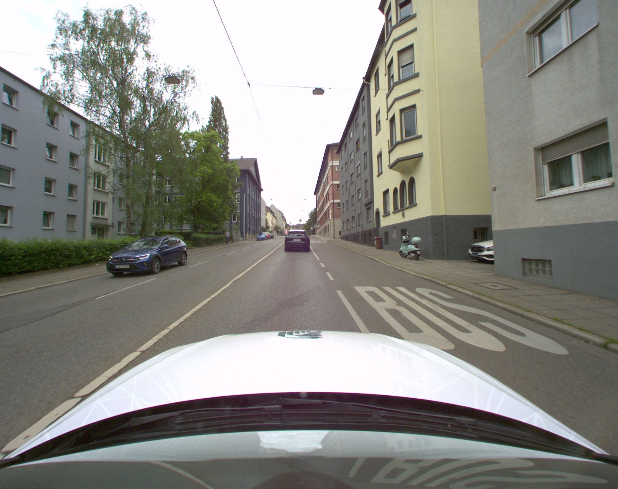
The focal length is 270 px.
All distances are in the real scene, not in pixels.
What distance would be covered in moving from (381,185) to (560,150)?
14.4 m

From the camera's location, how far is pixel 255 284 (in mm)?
7814

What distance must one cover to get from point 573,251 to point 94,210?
3294 cm

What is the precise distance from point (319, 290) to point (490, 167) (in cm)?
694

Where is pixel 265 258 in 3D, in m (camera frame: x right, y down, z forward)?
(-2.47, 0.77, 15.06)

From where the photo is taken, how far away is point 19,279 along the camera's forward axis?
9.36m

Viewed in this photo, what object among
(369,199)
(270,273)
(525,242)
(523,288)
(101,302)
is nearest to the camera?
(101,302)

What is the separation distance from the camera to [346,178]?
3640cm

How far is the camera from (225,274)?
383 inches

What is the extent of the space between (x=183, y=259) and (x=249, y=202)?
144ft

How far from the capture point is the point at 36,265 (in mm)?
10306

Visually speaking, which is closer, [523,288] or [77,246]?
[523,288]

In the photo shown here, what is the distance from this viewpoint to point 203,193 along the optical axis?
29979 mm

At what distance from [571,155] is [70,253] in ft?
58.9

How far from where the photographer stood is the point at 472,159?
13274 mm

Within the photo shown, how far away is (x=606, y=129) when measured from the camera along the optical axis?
18.4 ft

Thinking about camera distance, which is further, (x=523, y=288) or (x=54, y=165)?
(x=54, y=165)

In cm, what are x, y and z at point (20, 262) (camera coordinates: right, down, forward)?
(-1083, 68, 960)

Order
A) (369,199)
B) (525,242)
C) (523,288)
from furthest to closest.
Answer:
(369,199)
(525,242)
(523,288)

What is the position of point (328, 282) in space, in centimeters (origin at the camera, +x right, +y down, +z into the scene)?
(57, 109, 816)

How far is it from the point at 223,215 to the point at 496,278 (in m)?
31.3

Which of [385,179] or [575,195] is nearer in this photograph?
[575,195]

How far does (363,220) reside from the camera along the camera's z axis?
89.9 feet
